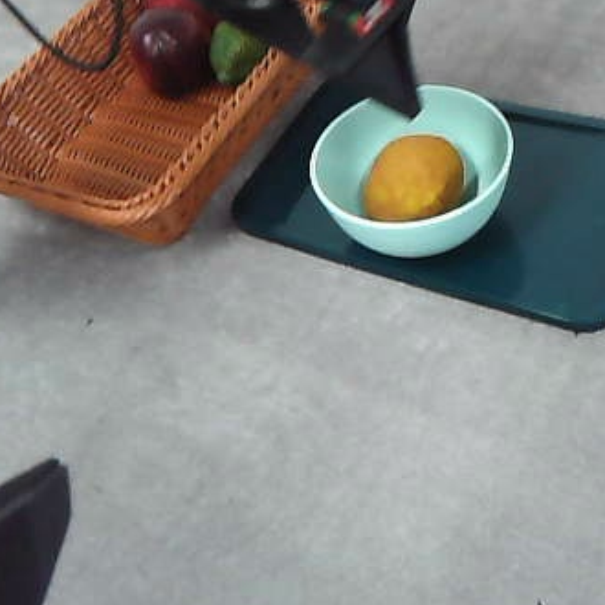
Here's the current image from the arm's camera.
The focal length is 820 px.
Question: Report fingertip-to-bowl located at column 457, row 114 range. (in inches)
Answer: ~16.5 in

